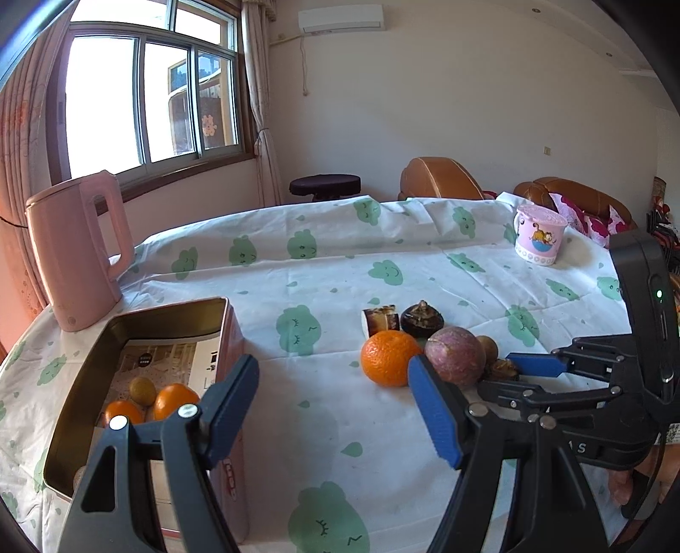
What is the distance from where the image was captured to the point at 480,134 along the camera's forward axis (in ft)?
6.081

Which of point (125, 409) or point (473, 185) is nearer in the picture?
point (125, 409)

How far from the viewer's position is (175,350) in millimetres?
226

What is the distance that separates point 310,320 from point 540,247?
388 mm

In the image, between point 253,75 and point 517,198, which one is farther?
point 253,75

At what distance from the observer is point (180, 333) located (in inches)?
9.26

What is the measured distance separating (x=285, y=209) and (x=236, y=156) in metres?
1.792

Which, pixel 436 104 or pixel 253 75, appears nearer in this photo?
pixel 253 75

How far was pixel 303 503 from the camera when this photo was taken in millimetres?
114

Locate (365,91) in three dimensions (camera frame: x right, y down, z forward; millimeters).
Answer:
(301, -1827, 1855)

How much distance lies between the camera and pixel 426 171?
1.279 meters

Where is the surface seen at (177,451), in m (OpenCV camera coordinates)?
(-0.042, 0.043, 0.051)

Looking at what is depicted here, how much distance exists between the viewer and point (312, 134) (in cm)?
214.1

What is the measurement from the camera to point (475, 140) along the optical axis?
1.898m

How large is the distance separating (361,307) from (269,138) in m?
2.256

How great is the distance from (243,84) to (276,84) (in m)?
0.401

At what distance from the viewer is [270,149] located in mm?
2009

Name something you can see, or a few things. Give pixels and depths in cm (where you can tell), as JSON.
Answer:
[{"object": "orange", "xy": [389, 358], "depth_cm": 17.4}, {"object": "pink kettle", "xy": [77, 251]}, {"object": "pink tin", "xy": [162, 313], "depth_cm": 21.8}]
